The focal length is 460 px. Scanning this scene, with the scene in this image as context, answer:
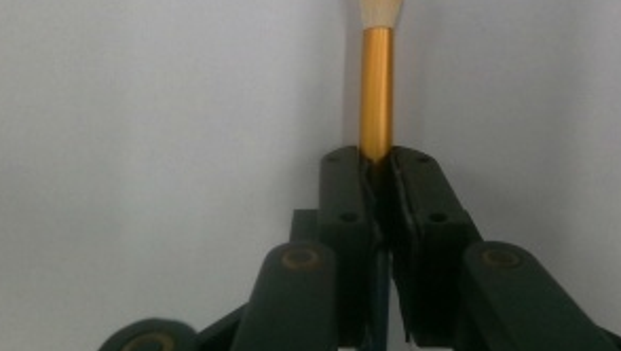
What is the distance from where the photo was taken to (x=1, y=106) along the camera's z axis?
103 mm

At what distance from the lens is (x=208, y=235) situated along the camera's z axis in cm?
10.8

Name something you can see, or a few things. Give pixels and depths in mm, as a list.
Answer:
- small makeup brush (377, 62): 90 mm

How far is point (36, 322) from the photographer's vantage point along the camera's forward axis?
0.112 m

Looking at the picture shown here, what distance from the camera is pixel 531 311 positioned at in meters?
0.053

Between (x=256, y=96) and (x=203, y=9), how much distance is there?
0.022m

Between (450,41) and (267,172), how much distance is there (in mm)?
51

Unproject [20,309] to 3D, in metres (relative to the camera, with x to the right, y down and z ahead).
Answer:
(-0.068, 0.031, 0.111)

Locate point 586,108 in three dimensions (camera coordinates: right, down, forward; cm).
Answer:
(6.5, -1.6, 10.4)

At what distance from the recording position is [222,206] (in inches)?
4.22

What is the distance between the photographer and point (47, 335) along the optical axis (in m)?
0.112

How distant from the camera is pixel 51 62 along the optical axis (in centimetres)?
10.1

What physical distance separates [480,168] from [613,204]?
3.5 cm

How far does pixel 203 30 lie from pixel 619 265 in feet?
0.378

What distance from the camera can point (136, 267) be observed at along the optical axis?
0.110m
